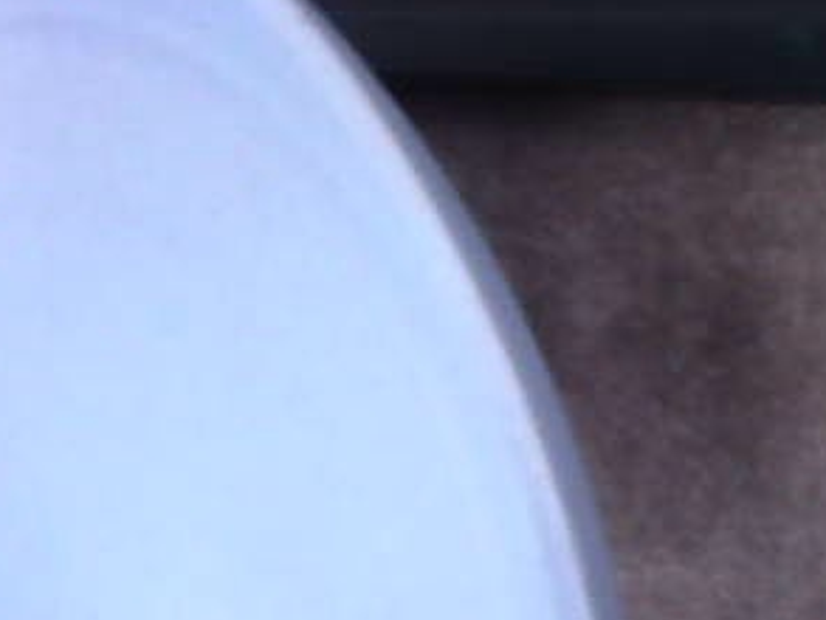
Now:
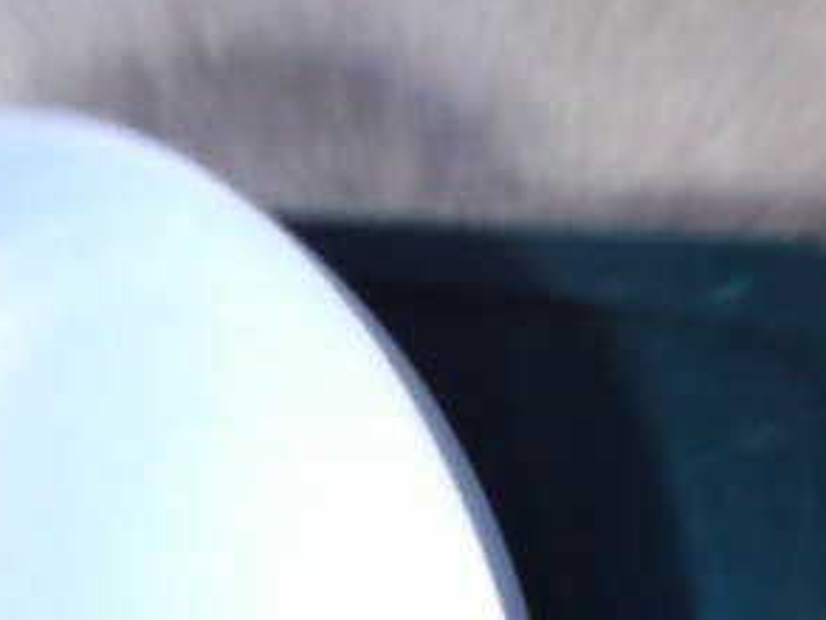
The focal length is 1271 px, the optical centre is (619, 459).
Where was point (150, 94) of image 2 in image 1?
out of view
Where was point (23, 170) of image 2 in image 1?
out of view
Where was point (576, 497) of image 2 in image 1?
out of view
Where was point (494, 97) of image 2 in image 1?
out of view
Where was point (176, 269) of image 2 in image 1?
out of view
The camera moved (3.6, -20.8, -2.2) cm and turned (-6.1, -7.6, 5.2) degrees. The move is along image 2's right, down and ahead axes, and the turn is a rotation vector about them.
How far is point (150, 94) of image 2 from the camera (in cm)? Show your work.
Match in image 1: out of view, so can't triangulate
Depth by eye ≈ 23.0 cm
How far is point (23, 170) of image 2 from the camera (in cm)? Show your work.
Match in image 1: out of view, so can't triangulate
Depth by eye ≈ 20.3 cm
